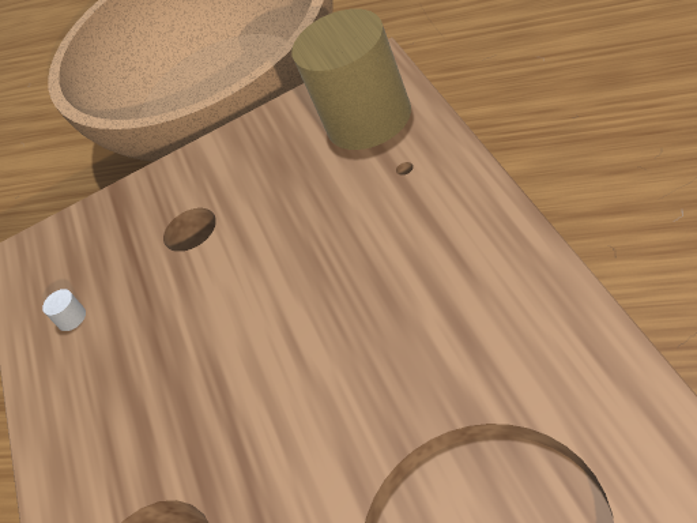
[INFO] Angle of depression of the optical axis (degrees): 45 degrees
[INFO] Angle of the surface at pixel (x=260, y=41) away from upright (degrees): 89 degrees
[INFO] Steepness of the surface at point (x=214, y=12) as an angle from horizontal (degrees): 52 degrees
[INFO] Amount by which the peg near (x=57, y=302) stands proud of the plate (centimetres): 0.8 cm
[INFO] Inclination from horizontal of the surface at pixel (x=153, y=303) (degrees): 0 degrees
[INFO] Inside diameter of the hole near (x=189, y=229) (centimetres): 1.8 cm
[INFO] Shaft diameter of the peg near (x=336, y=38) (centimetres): 2.8 cm
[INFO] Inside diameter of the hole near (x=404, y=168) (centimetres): 0.5 cm
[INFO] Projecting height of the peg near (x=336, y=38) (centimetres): 3.2 cm
